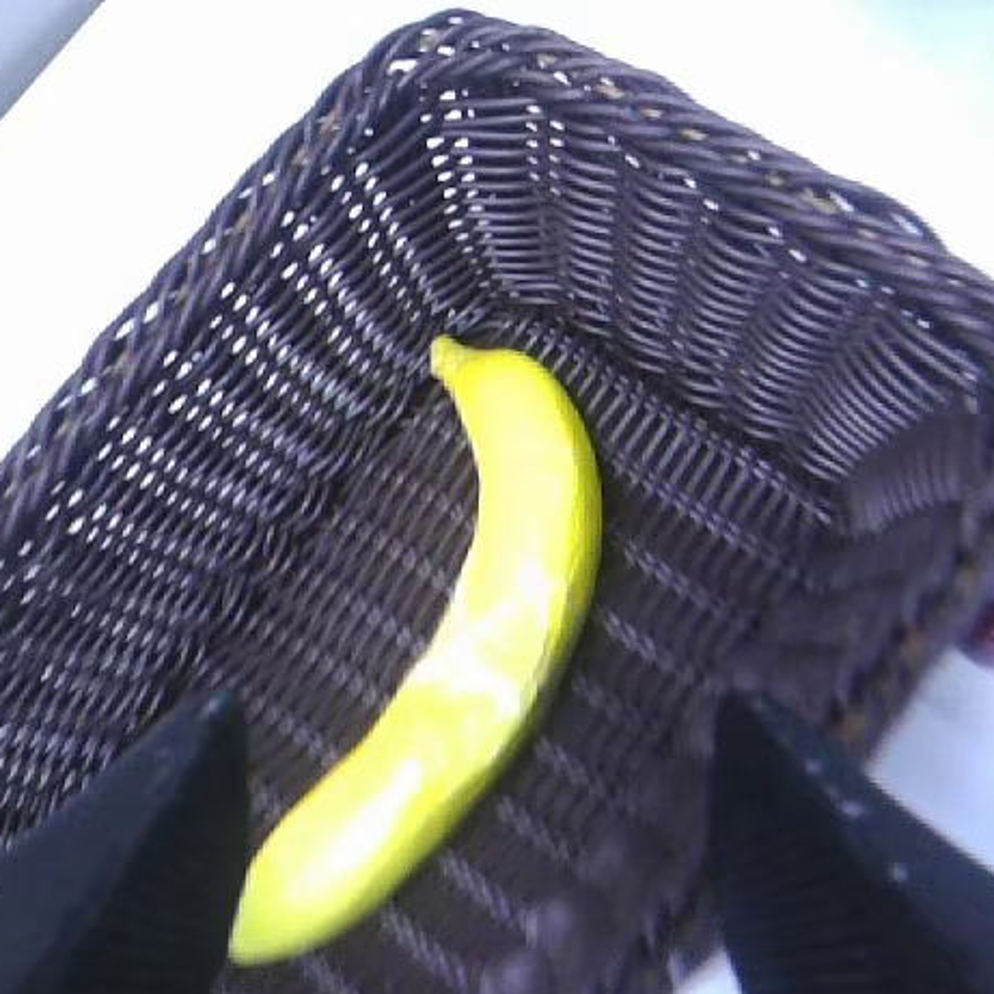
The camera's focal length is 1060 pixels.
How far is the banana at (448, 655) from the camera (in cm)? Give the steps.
Physical size ~ 16.3 cm
Edge pixels: (356, 920), (548, 371)
Size in the image = sqrt((548 - 356)**2 + (920 - 371)**2) = 582 px
Depth = focal length * physical size / size in the image = 1060 * 16.3 / 582 = 29.7 cm
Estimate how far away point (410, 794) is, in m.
0.281
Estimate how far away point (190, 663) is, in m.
0.329
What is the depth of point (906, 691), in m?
0.211
